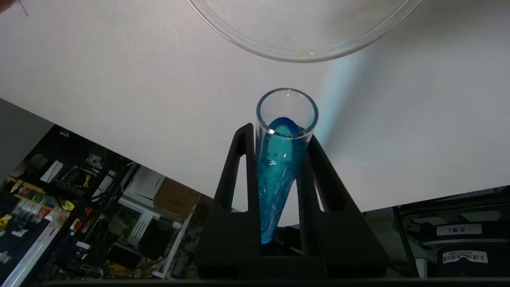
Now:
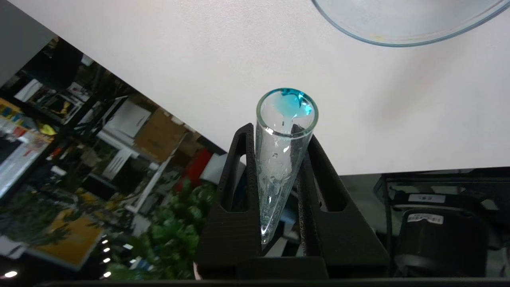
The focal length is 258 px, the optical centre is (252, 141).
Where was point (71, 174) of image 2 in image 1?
[98, 246]
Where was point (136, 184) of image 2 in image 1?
[165, 246]
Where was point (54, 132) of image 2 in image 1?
[73, 207]
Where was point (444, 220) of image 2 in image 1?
[488, 257]
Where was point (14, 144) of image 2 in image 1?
[43, 224]
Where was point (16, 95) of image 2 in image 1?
[41, 178]
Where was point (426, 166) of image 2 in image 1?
[443, 192]
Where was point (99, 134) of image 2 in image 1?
[120, 201]
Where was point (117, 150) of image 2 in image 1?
[140, 214]
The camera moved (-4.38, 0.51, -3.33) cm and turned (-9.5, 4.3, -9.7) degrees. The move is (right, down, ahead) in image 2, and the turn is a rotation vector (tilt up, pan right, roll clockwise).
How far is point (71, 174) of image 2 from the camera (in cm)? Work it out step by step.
Same point in image 1: (98, 246)
Lens distortion: small
Corrected for the turn = (98, 246) rotated by (9.5, -4.3, 9.7) degrees = (66, 174)
Disparity in x = 66 - 71 = -5 px, too small to triangulate
Depth by eye ≈ 241.1 cm
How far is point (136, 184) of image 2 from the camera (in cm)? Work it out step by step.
Same point in image 1: (165, 246)
Lens distortion: small
Corrected for the turn = (165, 246) rotated by (9.5, -4.3, 9.7) degrees = (135, 184)
Disparity in x = 135 - 136 = -1 px, too small to triangulate
Depth by eye ≈ 279.6 cm
